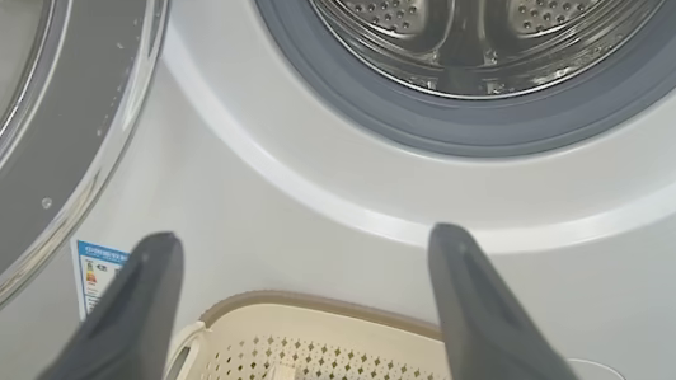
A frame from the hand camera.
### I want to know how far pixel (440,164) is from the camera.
~48 cm

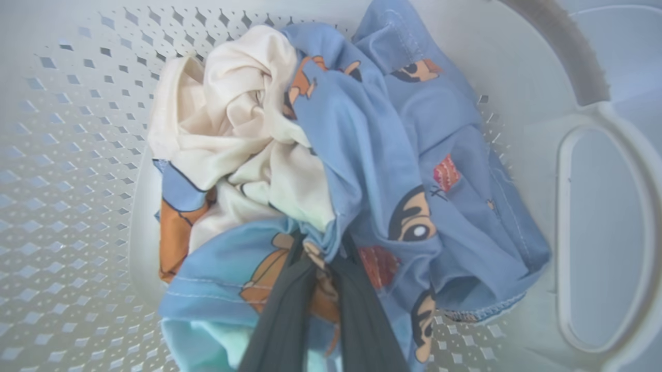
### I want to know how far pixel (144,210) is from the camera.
~20 cm

